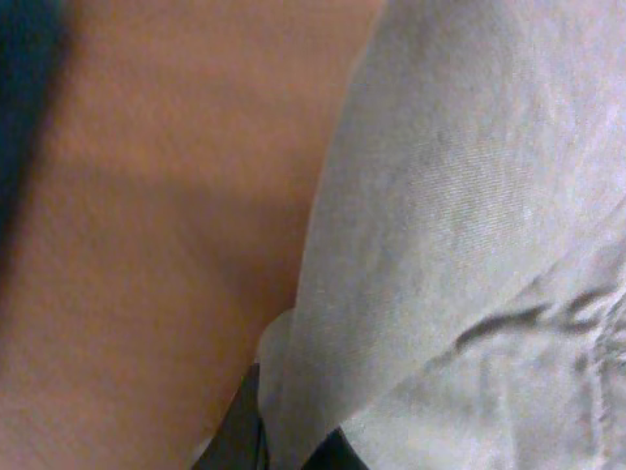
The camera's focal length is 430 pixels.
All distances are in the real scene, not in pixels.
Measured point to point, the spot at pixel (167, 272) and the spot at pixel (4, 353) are 0.065 m apart.
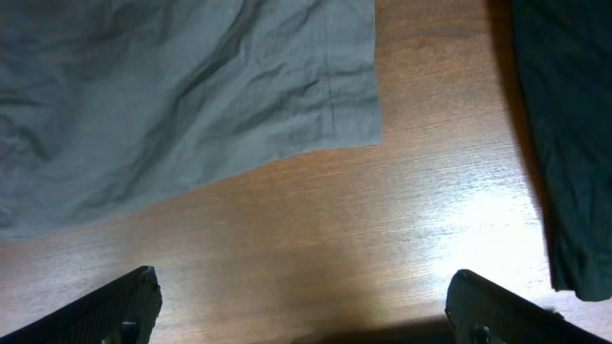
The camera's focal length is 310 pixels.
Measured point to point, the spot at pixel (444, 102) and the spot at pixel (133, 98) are 0.314 m apart.
